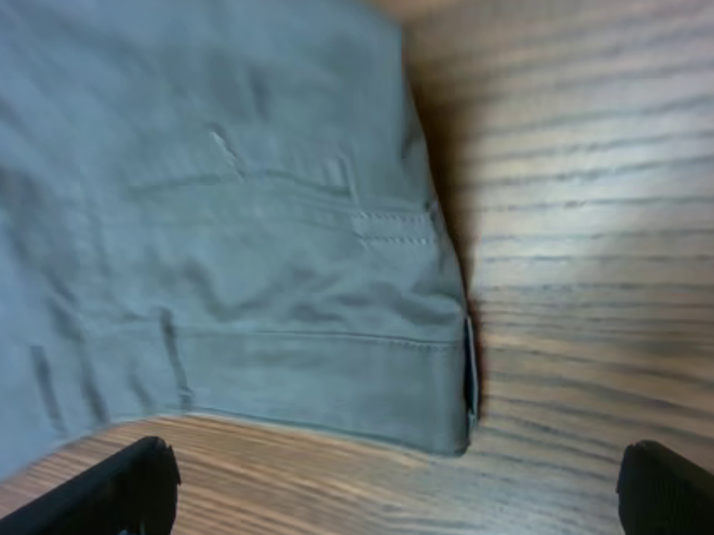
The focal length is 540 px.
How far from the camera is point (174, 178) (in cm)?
24.3

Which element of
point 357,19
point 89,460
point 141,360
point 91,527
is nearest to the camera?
point 91,527

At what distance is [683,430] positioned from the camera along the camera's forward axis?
0.533ft

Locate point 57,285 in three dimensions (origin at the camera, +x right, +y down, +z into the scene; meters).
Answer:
(-0.155, 0.009, 0.294)

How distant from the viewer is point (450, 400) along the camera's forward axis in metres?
0.179

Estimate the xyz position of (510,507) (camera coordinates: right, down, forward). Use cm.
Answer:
(5.5, 8.6, 18.9)

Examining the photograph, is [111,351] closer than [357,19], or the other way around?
[357,19]

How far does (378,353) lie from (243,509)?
105 mm

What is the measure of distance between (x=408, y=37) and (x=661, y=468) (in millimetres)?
168

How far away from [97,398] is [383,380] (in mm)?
166

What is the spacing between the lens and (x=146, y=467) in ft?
0.287

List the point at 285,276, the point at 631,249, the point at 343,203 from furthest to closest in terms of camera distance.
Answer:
the point at 285,276
the point at 343,203
the point at 631,249

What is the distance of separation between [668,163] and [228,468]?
216mm

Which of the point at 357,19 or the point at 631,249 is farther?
the point at 631,249

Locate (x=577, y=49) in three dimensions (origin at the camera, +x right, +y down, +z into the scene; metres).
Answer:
(0.072, -0.071, 0.171)

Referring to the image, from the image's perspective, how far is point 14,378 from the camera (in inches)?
12.39

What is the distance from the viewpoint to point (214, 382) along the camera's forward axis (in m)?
0.248

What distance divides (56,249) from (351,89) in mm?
211

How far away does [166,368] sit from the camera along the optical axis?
261mm

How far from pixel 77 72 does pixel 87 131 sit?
0.026 meters

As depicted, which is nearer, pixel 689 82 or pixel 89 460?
pixel 689 82

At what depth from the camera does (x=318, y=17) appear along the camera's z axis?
150 millimetres

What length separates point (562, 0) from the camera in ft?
0.566
